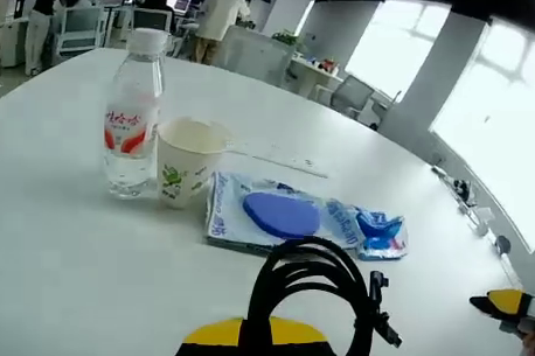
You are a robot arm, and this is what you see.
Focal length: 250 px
- real length of the paper cup at pixel 185,160?
- 10.2 cm.
- Work out how far the paper cup at pixel 185,160 is from the camera's viewpoint.
- 22.4 cm.
